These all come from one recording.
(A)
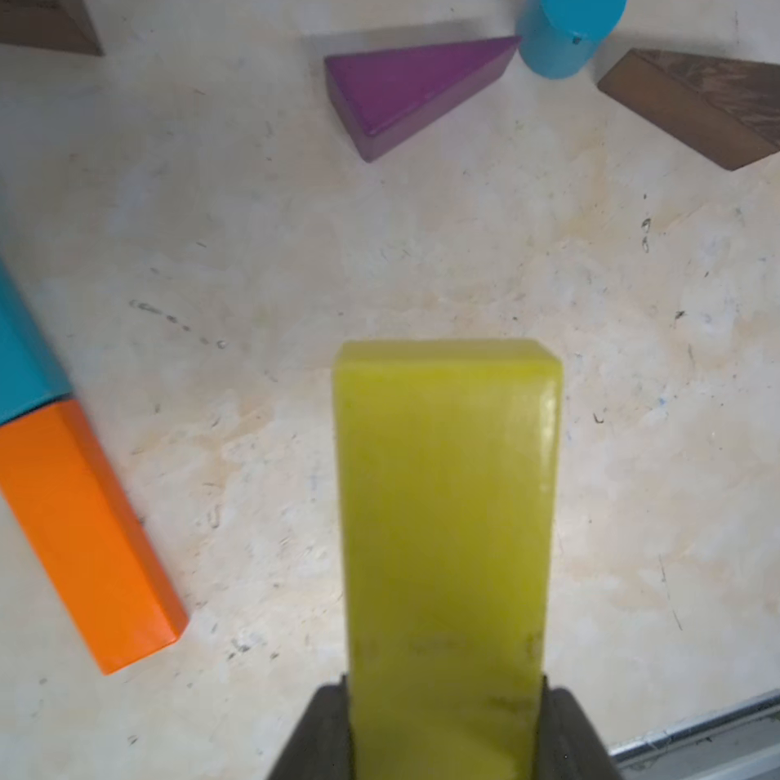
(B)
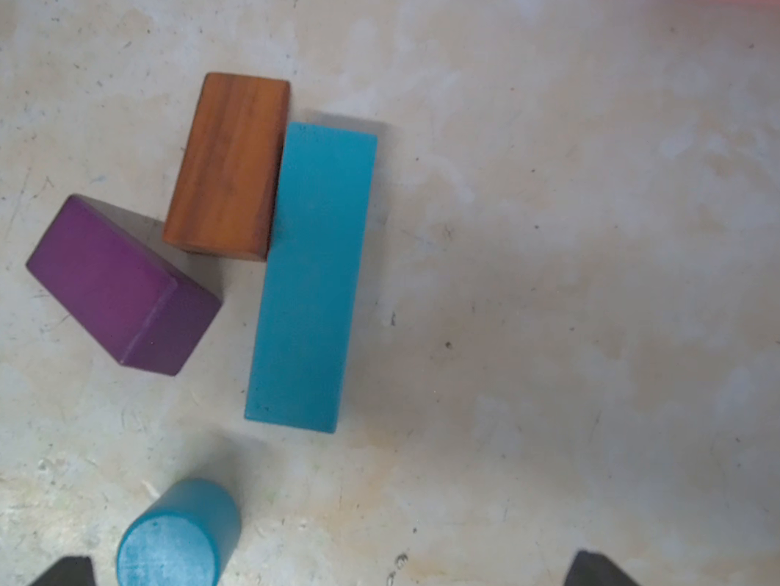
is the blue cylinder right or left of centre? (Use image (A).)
Right

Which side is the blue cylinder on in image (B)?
Left

